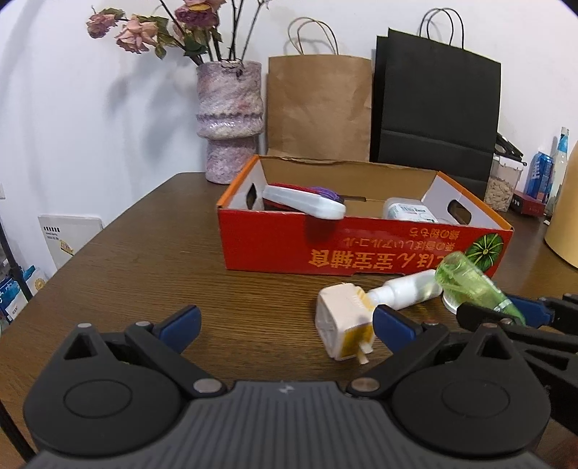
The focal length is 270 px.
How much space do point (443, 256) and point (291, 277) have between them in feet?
0.527

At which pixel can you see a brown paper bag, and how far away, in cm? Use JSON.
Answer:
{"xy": [318, 105], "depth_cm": 45.5}

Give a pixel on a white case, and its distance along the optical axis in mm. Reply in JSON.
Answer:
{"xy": [303, 203], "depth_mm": 226}

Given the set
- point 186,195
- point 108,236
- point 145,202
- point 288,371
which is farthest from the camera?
point 186,195

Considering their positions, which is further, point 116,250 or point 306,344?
point 116,250

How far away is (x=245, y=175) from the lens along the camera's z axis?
335 millimetres

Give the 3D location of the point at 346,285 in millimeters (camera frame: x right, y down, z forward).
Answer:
(44, 33, 195)

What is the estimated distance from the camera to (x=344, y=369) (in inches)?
6.85

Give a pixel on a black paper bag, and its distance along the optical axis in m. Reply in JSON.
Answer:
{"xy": [437, 105], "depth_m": 0.384}

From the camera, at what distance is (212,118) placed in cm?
42.8

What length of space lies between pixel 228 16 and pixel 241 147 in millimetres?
314

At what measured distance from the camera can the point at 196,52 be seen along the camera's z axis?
0.372 metres

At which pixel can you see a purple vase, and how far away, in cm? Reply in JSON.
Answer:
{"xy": [229, 119], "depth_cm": 43.0}

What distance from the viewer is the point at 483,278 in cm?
15.2

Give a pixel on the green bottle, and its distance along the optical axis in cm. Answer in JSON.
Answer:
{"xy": [469, 281], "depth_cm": 15.5}

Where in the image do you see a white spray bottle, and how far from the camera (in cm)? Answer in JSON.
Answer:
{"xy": [404, 292], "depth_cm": 21.0}

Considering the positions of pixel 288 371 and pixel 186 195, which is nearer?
pixel 288 371

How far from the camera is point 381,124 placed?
42.1 cm

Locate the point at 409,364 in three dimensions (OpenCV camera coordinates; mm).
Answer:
(36, 36, 67)

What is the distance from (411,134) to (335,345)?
0.406m

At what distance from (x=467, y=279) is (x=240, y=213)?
191 mm

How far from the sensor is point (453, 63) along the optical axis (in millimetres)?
340

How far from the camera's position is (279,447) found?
4.0cm
